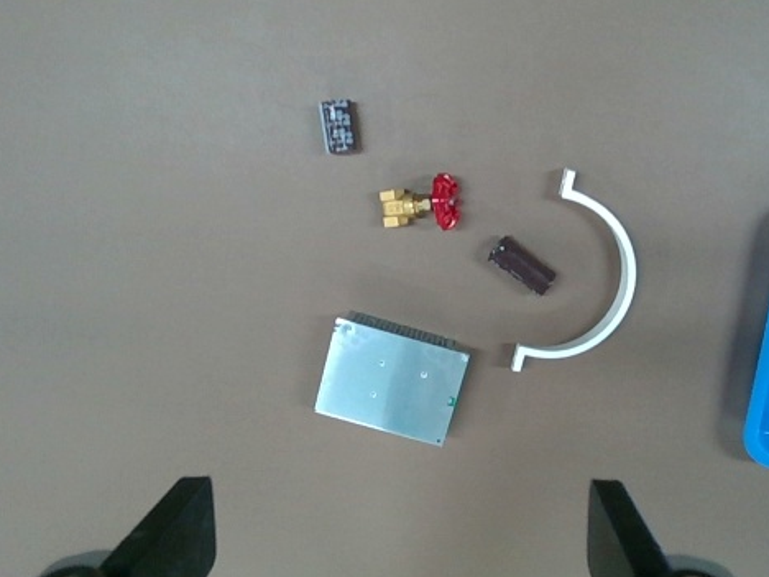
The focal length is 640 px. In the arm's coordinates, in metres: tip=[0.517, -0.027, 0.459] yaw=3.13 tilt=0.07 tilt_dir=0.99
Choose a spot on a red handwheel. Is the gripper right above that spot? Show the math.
Red handwheel: pixel (444, 184)
Going straight down, the gripper lands at: (448, 267)
Offset right in the image ≈ -0.001 m
Offset up in the image ≈ 0.080 m
Image right, in the arm's axes = (cos(yaw), sin(yaw)) = (cos(3.13), sin(3.13)) = (-1.000, 0.012)
Image up, in the arm's axes = (-sin(yaw), cos(yaw)) = (-0.012, -1.000)
Move = offset right * image right + offset up * image up = -0.001 * (-1.000, 0.012) + 0.080 * (-0.012, -1.000) = (0.000, -0.080) m
Target = tip + move = (0.517, -0.027) + (0.000, -0.080) = (0.517, -0.107) m
Distance to move = sqrt(0.000^2 + (-0.080)^2) = 0.080 m
Lined up (within 0.02 m)? 0.080 >= 0.02, so no
